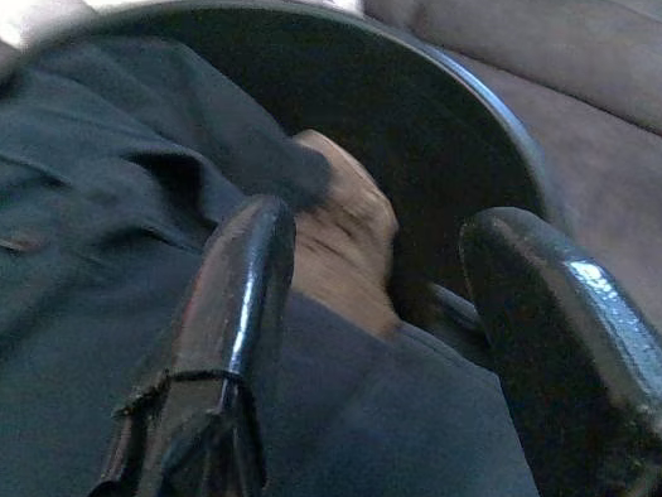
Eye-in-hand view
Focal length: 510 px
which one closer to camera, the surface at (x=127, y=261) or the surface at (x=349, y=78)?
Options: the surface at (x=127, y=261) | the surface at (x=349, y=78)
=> the surface at (x=127, y=261)
